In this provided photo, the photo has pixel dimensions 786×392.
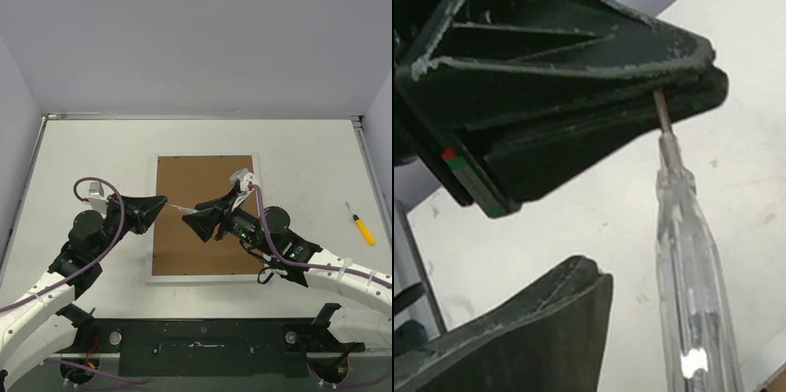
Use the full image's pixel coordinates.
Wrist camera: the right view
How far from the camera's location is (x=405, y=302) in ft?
2.00

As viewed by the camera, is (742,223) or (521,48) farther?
(742,223)

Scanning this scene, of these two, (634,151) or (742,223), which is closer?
(742,223)

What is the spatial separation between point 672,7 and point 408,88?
21.04 inches

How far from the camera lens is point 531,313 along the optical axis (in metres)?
0.11

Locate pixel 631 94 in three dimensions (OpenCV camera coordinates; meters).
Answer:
(0.012, -0.028, 0.189)

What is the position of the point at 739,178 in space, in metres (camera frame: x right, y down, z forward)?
(0.110, -0.013, 0.497)

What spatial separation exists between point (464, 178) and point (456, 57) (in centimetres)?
4.3

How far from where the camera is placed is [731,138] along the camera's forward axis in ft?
1.73

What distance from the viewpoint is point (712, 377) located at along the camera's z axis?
0.368ft

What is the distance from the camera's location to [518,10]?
23.6 cm

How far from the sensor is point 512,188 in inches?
8.93

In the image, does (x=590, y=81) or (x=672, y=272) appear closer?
(x=672, y=272)

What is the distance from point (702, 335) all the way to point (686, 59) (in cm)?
8.6

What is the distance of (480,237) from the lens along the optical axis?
62.4 cm

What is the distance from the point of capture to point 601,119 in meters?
0.20

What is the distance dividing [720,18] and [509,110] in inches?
18.92

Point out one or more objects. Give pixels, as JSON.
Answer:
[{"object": "clear-handled screwdriver", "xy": [697, 316]}]
